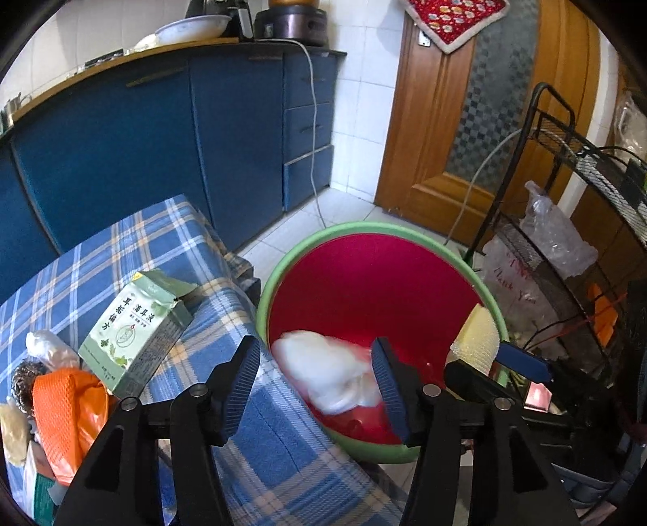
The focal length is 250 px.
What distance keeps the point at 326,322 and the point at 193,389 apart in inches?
11.50

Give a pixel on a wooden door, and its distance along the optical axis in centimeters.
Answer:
[428,133], 83.9 centimeters

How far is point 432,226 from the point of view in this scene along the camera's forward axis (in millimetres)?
1122

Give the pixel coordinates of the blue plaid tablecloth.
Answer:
(283, 445)

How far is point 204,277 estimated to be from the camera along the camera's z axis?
0.196 metres

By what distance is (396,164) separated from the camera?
1011mm

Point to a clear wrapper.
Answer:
(48, 348)

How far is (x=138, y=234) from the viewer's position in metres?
0.232

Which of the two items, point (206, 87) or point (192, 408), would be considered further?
point (206, 87)

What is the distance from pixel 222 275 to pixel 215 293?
0.81 inches

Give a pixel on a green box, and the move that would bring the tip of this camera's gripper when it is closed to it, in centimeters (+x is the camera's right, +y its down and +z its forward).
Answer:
(133, 327), offset (-12.4, 0.0, 0.2)

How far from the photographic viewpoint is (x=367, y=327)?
1.297 ft

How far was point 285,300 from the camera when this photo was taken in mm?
256

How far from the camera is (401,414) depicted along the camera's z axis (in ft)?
0.229

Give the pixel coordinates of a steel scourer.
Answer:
(26, 380)

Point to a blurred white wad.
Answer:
[327, 376]

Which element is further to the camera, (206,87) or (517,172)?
(517,172)

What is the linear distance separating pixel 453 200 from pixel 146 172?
45.45 inches

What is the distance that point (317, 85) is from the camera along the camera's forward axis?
0.824m

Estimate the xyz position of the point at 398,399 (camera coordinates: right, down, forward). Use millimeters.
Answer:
(28, 42, 75)

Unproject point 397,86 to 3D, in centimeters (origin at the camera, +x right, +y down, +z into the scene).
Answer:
(33.0, -78.6, 77.3)

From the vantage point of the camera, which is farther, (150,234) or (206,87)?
(206,87)

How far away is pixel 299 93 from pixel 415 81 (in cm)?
46.9
